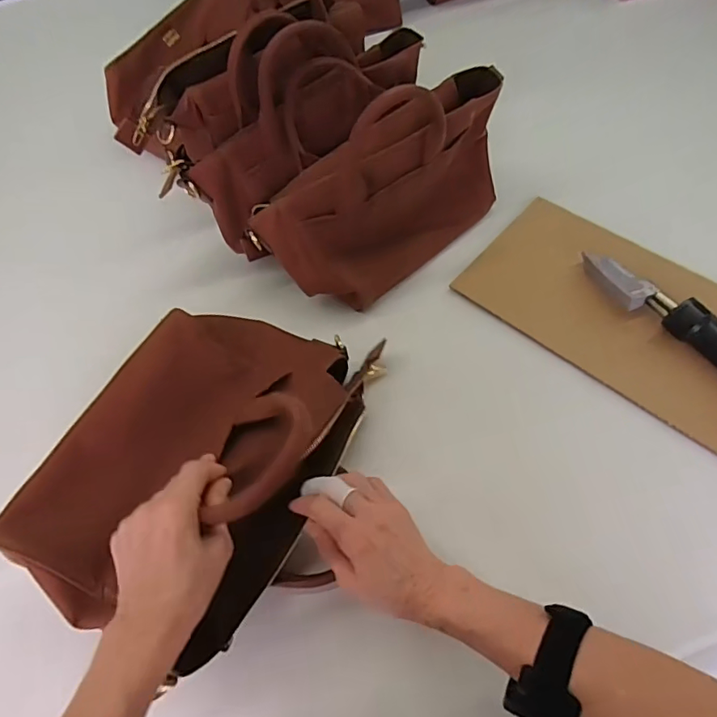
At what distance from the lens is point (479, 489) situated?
0.493 meters

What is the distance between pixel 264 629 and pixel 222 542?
150mm

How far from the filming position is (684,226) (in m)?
0.668

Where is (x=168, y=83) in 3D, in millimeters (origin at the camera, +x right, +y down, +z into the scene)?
(-213, -308, 581)

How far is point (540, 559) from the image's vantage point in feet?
1.522

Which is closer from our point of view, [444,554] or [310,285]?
[444,554]

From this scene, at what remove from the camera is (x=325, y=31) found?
542 mm

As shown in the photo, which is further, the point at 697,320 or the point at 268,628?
the point at 697,320

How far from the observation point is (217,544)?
1.132 ft

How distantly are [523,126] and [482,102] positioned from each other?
1.298 ft

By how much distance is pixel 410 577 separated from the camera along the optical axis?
0.375 m

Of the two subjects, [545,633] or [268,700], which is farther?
[268,700]

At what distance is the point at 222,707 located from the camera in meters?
0.418

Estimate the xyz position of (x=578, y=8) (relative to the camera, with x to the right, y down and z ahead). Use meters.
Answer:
(0.390, -0.621, 0.919)

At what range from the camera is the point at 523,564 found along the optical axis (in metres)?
0.464

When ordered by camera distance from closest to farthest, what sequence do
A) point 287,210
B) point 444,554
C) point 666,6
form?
point 444,554, point 287,210, point 666,6

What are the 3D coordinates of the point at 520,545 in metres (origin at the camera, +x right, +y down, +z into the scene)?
(0.148, 0.170, 0.471)

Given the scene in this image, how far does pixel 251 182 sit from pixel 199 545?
1.309 ft

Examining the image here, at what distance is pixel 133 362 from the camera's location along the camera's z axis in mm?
445

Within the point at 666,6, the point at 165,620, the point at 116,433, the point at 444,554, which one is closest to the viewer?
the point at 165,620

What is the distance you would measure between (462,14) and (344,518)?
95.7cm

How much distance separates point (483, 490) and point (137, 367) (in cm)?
33.4

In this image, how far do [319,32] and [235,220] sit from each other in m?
0.214
